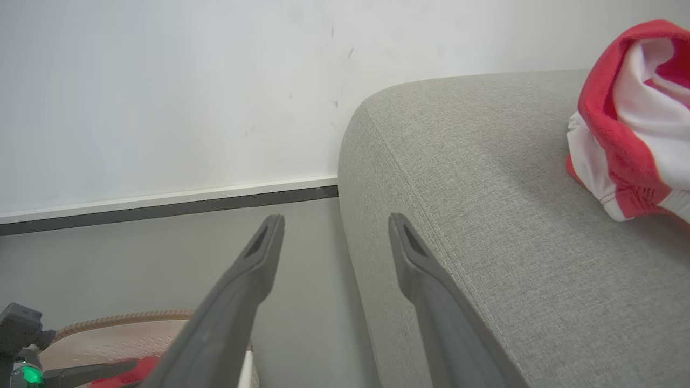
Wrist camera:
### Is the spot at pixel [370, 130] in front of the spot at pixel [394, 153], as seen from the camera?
No.

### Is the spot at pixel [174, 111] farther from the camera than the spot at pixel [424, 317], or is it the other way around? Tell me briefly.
the spot at pixel [174, 111]

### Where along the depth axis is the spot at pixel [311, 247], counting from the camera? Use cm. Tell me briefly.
58.0 centimeters, roughly.

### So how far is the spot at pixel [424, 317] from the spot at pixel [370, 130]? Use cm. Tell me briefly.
~28.9 centimeters

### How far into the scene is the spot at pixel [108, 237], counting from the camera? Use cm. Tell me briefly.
Approximately 59.1 centimeters.

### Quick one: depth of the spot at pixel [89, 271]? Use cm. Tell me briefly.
Looks like 52.5 centimeters.

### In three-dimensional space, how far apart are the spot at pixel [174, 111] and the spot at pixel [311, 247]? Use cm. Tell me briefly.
Somewhere around 37.5 centimeters.

